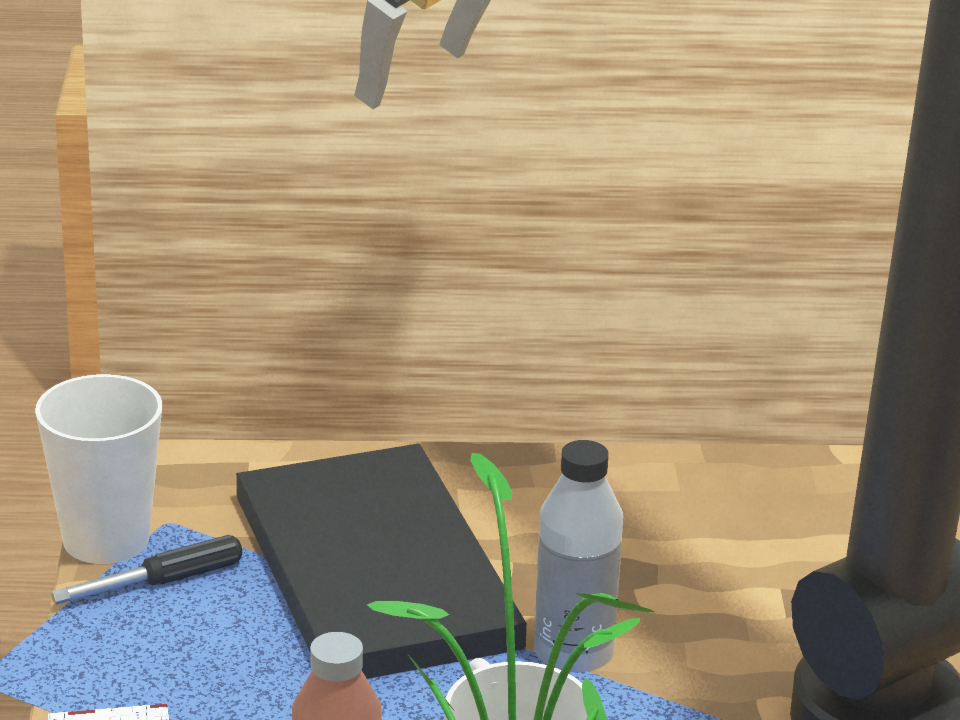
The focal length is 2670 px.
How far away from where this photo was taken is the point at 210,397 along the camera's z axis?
2230 millimetres

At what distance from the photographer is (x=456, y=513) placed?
1.874 meters

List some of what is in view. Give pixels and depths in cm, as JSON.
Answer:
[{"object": "box", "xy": [377, 552], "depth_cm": 183.1}, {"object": "cup", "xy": [101, 463], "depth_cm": 179.4}]

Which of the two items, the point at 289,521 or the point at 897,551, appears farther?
the point at 289,521

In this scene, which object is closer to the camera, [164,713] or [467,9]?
[164,713]

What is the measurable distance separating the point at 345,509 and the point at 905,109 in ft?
1.892

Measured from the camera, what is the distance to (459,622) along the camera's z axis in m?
1.764

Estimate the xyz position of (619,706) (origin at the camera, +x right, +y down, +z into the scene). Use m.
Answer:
(0.090, 0.224, 1.729)

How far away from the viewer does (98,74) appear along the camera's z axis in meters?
2.076

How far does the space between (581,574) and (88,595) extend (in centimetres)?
34.2

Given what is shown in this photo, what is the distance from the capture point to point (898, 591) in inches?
64.01

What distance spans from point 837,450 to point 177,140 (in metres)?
0.571

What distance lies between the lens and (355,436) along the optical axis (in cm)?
225.4

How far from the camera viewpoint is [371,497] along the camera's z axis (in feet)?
6.196

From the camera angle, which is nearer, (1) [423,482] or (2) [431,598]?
(2) [431,598]

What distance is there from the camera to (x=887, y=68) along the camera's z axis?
209.2 centimetres

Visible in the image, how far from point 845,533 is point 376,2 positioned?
1.646 ft

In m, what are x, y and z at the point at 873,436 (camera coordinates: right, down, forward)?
(0.234, 0.045, 1.588)
